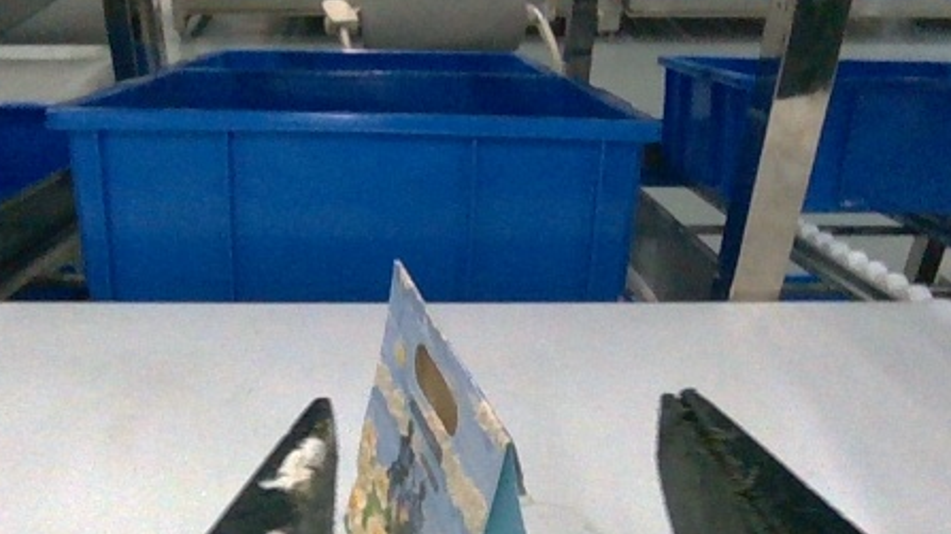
Along the tool axis, the thin flower-printed paper gift bag at (x=437, y=522) sits beyond the tool tip by 15.7cm.
Relative to the jaws, the side-to-side position of the thin flower-printed paper gift bag at (x=437, y=522) is 0.5cm left.
